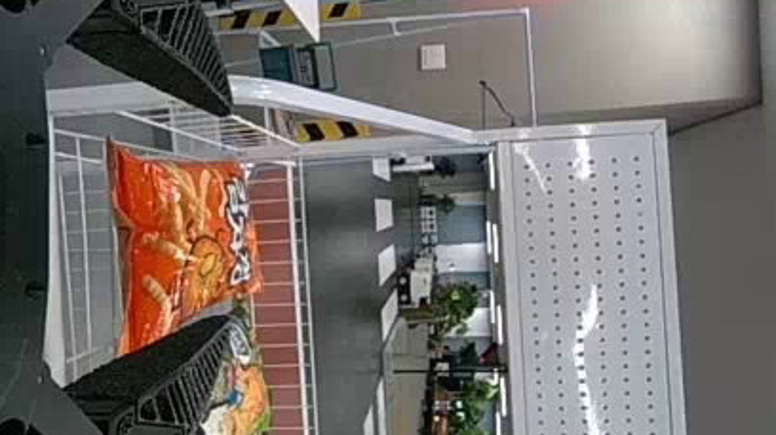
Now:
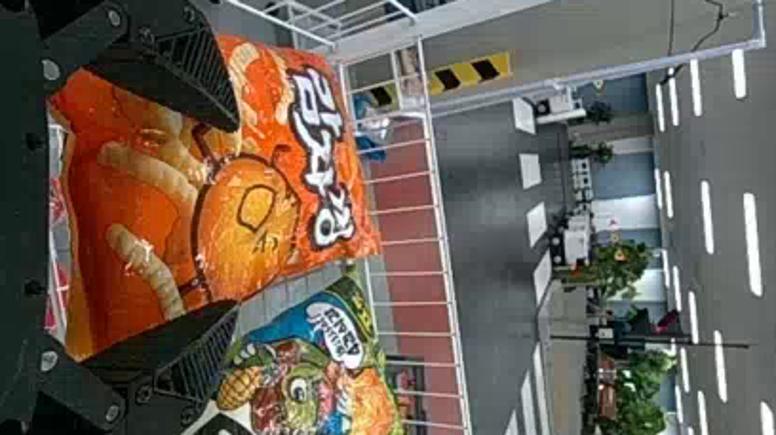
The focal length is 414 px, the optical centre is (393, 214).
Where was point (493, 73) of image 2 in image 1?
[353, 132]
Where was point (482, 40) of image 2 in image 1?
hidden
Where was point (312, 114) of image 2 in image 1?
[235, 207]
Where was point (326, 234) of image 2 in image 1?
[236, 279]
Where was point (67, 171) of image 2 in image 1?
[126, 248]
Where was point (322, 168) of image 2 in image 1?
[238, 239]
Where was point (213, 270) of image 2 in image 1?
[185, 300]
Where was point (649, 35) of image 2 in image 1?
[473, 123]
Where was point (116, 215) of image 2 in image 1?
[147, 269]
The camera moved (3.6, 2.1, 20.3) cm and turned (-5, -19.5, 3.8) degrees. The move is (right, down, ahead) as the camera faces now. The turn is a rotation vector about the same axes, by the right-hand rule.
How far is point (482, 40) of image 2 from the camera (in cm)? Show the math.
Match in image 1: hidden, so can't triangulate
Depth by eye ~ 189.6 cm
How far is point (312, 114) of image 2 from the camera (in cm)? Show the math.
Match in image 1: (235, 207)
Lens distortion: small
With the camera's turn undone = (235, 207) rotated by (5, 19.5, -3.8) degrees = (381, 177)
Shift in x = 381 - 312 = 69 px
Pixels from centre = 381 - 393 = -12 px
Depth = (focal length * move right - pixels from centre * move ahead) / shift = (414 * 3.6 - (-12) * 20.3) / 69 = (1490.4 - (-243.6)) / 69 = 1734 / 69 = 25.1 cm
